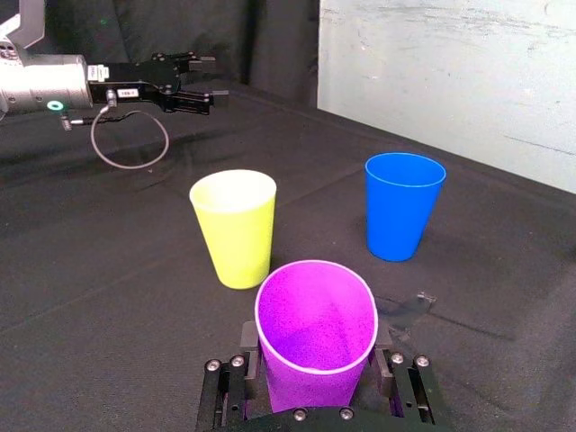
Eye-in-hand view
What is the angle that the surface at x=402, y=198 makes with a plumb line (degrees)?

about 8 deg

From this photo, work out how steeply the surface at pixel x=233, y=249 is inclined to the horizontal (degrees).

about 81 deg

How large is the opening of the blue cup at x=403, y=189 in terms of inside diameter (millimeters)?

about 62 millimeters

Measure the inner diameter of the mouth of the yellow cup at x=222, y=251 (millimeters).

about 60 millimeters

